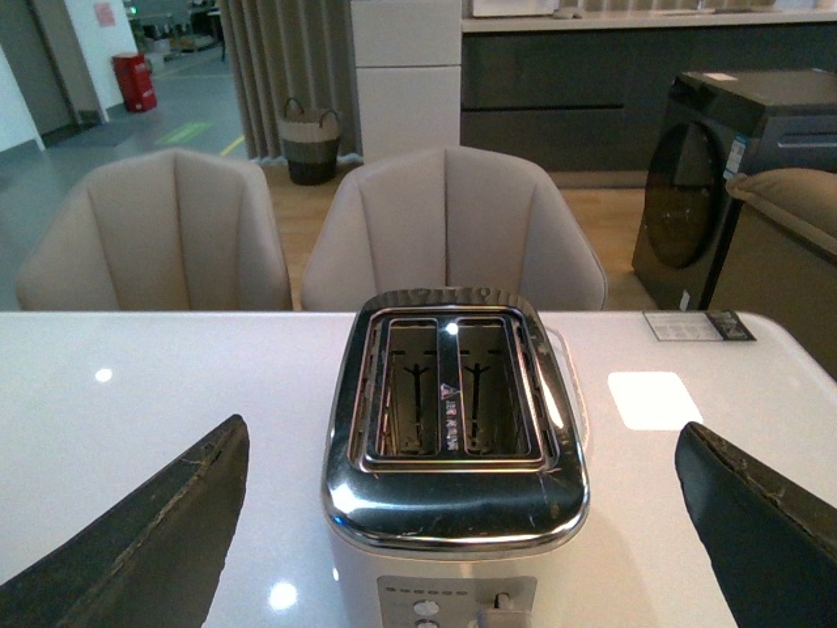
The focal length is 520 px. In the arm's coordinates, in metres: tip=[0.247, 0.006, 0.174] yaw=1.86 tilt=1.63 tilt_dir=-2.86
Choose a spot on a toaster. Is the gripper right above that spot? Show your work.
Toaster: at (451, 432)
Going straight down, the gripper lands: below the image
Gap right in the image ≈ 0.007 m
Gap up in the image ≈ 0.171 m
Image right, in the arm's axes = (cos(yaw), sin(yaw)) = (cos(1.86), sin(1.86)) = (-0.285, 0.958)
Image up, in the arm's axes = (-sin(yaw), cos(yaw)) = (-0.958, -0.285)
Move = gap right × image right + gap up × image up = 0.007 × (-0.285, 0.958) + 0.171 × (-0.958, -0.285) = (-0.166, -0.042) m
Goal = tip + move = (0.247, 0.006) + (-0.166, -0.042) = (0.081, -0.036) m
Distance to move = √((-0.166)² + (-0.042)²) = 0.171 m
Lined up (within 0.02 m)? 0.171 ≥ 0.02, so no
